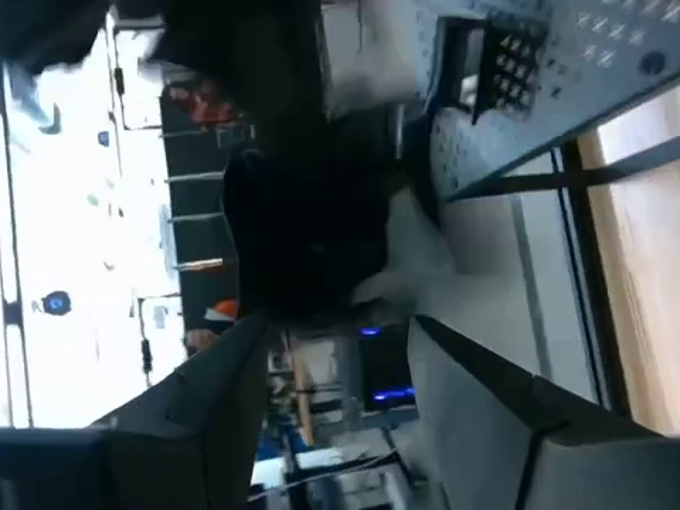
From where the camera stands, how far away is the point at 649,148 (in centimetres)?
37.5

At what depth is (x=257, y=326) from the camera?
0.096 m

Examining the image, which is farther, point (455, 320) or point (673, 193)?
point (455, 320)

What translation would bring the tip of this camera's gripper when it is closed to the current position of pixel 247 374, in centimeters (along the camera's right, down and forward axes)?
(-1.7, 0.0, -3.4)

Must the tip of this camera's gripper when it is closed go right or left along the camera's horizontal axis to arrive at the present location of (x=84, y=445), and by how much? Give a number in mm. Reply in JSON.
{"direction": "left", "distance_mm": 21}

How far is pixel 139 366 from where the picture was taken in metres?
3.187

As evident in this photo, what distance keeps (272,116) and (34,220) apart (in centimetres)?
348.0

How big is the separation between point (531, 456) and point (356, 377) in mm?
2887

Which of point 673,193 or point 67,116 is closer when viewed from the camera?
point 673,193

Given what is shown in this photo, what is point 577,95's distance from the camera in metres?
0.239

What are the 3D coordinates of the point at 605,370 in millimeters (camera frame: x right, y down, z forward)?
(238, 104, 428)

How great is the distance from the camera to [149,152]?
351.8cm

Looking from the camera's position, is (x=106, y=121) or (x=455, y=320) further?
(x=106, y=121)

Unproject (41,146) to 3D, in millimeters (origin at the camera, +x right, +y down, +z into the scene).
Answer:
(-2119, -772, 3087)

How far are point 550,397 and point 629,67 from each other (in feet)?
0.645

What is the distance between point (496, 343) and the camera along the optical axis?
214.7 centimetres

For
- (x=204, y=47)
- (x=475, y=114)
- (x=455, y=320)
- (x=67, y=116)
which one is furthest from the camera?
(x=67, y=116)

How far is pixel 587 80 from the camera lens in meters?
0.231

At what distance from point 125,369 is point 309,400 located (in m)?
1.323

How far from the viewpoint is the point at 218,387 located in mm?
67

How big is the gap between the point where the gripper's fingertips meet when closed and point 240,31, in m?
0.111

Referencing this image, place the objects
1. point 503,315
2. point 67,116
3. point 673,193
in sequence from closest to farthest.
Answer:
point 673,193
point 503,315
point 67,116

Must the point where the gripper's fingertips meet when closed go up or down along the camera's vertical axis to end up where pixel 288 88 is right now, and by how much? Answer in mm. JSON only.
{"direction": "up", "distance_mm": 82}

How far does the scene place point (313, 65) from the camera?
168 millimetres

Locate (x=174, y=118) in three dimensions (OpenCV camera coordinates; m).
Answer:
(-1.360, -1.124, 3.675)

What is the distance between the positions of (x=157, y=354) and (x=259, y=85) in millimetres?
3429

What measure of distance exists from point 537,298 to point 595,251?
1.479 metres
